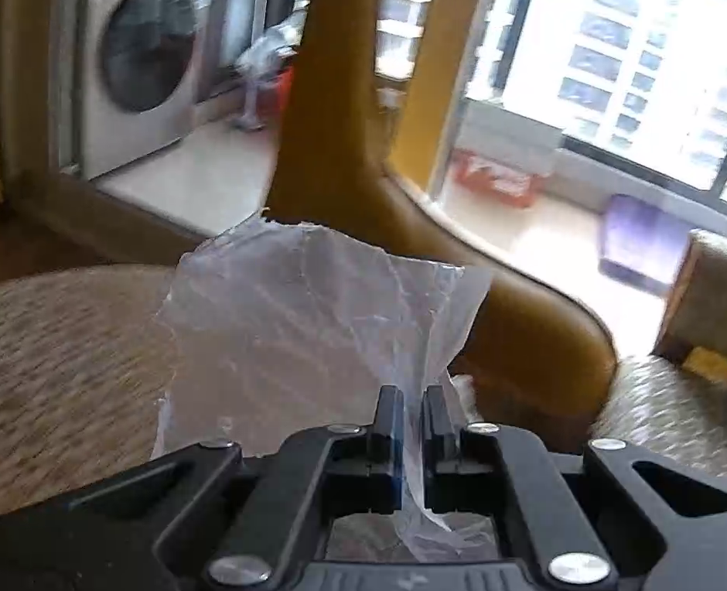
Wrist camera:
**Question:** which of the spot at pixel column 73, row 199 and the spot at pixel column 671, row 179 does the camera see from farther away
**Answer:** the spot at pixel column 671, row 179

**Question:** For my depth test, please say which of the spot at pixel column 5, row 367 and the spot at pixel column 168, row 483 is the farther object.
**Answer:** the spot at pixel column 5, row 367

**Question:** Which is further off, the spot at pixel column 401, row 131 or the spot at pixel column 100, row 462?
**Answer:** the spot at pixel column 401, row 131

**Question:** Let me know the depth of the spot at pixel column 421, row 145.
**Answer:** 1018 millimeters

